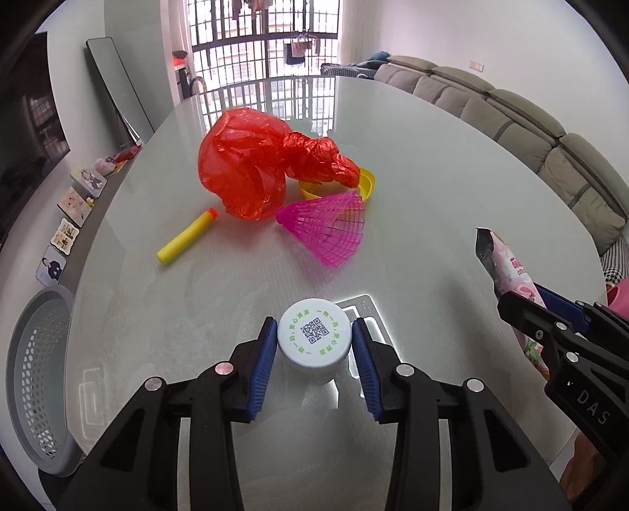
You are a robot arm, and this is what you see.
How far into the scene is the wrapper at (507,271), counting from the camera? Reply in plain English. The camera is separated from the wrapper at (507,271) by 11.0cm.
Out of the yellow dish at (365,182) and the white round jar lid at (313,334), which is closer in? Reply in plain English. Of the yellow dish at (365,182) and the white round jar lid at (313,334), the camera is closer to the white round jar lid.
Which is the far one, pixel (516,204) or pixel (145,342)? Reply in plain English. Of the pair pixel (516,204) and pixel (145,342), the one farther out is pixel (516,204).
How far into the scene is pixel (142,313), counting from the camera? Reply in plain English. From the viewpoint of this photo, pixel (142,313) is 15.3cm away.
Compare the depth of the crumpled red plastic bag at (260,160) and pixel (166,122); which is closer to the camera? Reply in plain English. Looking at the crumpled red plastic bag at (260,160) and pixel (166,122), the camera sits closer to the crumpled red plastic bag at (260,160).
